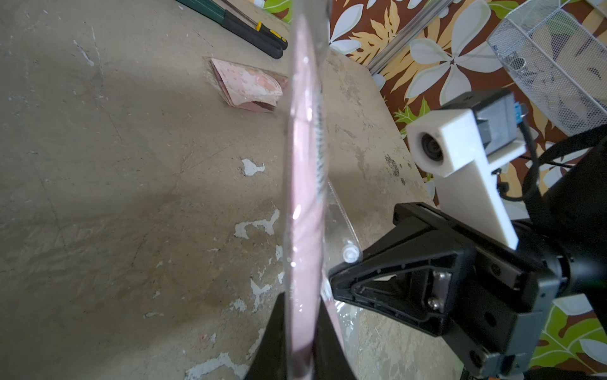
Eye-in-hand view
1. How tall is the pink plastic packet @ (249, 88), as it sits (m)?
~0.018 metres.
